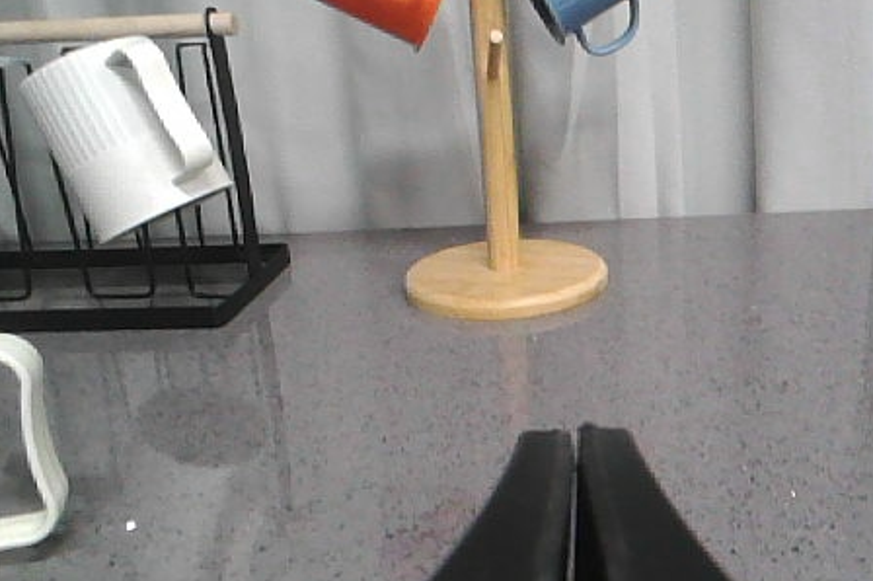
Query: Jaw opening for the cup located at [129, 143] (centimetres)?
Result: 7.7 centimetres
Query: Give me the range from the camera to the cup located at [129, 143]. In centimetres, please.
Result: 54.7 centimetres
